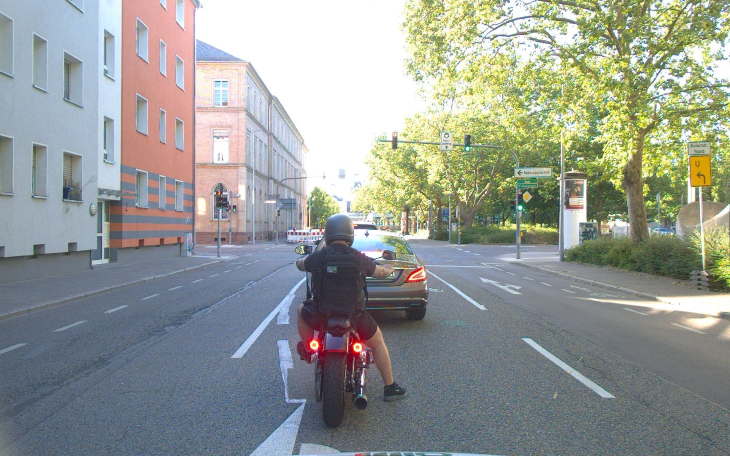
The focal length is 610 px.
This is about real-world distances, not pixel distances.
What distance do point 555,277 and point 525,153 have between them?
32328 mm

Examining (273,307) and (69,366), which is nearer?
(69,366)

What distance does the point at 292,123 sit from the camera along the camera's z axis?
7525 cm

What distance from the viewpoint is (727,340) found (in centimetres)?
883

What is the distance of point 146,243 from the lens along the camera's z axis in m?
24.3

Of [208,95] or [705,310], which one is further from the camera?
[208,95]

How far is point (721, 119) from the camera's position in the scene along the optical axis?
20930 millimetres

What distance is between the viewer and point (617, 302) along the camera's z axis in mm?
13304

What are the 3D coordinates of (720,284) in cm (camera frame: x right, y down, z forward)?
(841, 138, 1476)

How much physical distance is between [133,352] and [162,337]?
2.86 ft

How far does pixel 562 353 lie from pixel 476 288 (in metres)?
7.93

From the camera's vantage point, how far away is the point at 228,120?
48169 millimetres

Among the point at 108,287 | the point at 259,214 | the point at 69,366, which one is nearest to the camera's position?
the point at 69,366

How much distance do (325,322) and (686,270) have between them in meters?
14.6

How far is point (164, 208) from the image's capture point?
1051 inches

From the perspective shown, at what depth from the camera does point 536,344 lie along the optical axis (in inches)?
320

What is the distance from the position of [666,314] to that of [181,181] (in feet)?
76.1

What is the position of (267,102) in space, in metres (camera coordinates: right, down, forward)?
(-10.02, -11.22, 59.34)

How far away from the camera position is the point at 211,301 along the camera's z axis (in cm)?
1286

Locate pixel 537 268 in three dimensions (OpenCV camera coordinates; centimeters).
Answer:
(651, 163, 2396)

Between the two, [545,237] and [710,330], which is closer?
[710,330]

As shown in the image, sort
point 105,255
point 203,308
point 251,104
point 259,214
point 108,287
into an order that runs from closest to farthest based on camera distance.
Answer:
point 203,308
point 108,287
point 105,255
point 251,104
point 259,214

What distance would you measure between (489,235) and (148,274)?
126 feet
